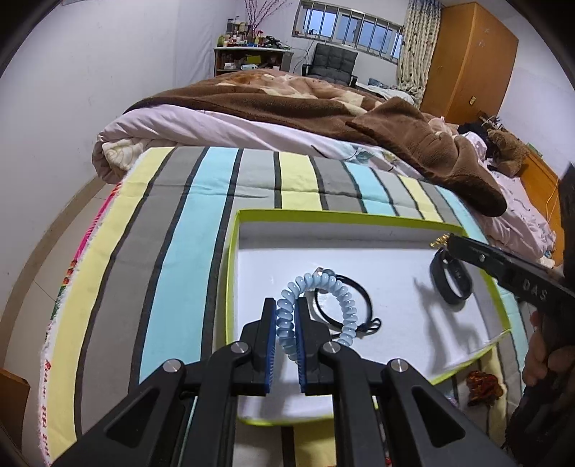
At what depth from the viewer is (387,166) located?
17.71 inches

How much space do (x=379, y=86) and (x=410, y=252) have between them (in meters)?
2.570

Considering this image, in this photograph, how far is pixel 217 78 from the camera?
0.675 m

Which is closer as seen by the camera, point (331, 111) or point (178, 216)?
point (178, 216)

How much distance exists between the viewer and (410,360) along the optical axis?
141 millimetres

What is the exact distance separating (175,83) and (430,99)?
92.11 inches

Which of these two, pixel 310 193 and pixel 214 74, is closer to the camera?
pixel 310 193

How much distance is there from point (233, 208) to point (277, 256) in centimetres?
7.2

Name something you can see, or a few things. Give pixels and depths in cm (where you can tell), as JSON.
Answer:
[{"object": "brown blanket", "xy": [288, 100], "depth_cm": 55.1}, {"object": "pale blue spiral hair tie", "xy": [323, 284]}, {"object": "black wristband", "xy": [451, 280]}, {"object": "blue-grey bead", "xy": [350, 295]}, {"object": "striped cloth", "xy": [201, 215], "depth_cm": 20.6}]

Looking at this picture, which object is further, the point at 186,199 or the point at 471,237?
the point at 471,237

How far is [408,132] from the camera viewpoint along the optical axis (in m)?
0.526

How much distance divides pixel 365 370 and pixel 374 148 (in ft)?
1.746

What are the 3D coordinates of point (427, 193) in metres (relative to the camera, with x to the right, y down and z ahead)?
(0.248, -0.093, 0.318)

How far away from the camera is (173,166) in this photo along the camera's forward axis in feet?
0.823

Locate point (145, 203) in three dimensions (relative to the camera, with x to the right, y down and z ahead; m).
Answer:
(-0.153, -0.049, 0.206)

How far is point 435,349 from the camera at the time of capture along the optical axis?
0.486 feet

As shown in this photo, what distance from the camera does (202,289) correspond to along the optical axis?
160 millimetres

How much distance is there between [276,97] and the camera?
21.54 inches
